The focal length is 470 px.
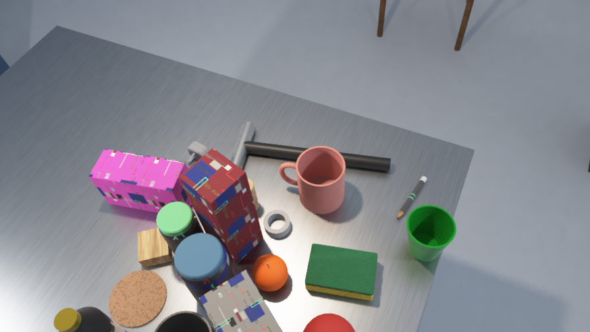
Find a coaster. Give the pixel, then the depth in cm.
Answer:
[137, 298], 78.5 cm

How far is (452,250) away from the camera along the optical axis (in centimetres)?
165.5

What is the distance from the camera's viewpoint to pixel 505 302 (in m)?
1.538

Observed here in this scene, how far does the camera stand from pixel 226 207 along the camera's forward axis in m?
0.680

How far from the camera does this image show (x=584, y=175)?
5.892 ft

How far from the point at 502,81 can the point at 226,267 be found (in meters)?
1.840

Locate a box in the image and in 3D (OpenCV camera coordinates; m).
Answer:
(139, 180), at (-0.272, 0.026, 0.813)

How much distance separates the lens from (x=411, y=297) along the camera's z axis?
0.760 m

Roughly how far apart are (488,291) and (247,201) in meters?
1.169

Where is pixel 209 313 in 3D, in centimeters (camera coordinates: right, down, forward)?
(-10.9, 18.9, 59.5)

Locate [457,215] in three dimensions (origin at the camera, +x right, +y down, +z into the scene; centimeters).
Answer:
(60.7, 18.3, 173.4)

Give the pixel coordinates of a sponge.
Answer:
[341,271]

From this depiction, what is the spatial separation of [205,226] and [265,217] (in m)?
0.115

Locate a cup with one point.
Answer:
(429, 232)

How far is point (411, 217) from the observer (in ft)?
2.524

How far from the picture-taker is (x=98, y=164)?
840mm

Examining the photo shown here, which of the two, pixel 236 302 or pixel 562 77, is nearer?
pixel 236 302

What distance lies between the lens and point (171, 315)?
692 millimetres

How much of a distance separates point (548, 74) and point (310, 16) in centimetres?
118.8

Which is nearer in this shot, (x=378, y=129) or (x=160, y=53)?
(x=378, y=129)

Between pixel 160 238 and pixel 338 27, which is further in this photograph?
pixel 338 27
